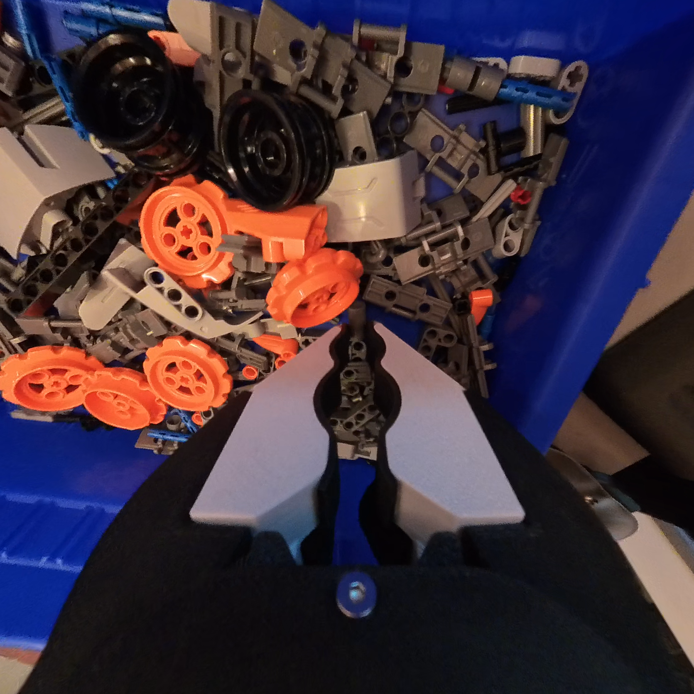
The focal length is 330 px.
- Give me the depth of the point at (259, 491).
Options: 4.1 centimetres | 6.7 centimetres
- 6.7 centimetres
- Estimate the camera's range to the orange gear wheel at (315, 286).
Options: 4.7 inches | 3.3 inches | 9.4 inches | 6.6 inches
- 4.7 inches
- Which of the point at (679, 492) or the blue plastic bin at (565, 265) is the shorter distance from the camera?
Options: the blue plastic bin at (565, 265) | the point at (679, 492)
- the blue plastic bin at (565, 265)
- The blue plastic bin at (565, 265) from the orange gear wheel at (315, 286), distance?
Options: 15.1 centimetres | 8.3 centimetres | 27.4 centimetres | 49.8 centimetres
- 8.3 centimetres
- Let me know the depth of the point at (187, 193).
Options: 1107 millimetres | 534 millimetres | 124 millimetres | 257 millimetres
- 124 millimetres
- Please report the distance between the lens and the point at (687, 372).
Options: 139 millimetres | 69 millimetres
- 139 millimetres
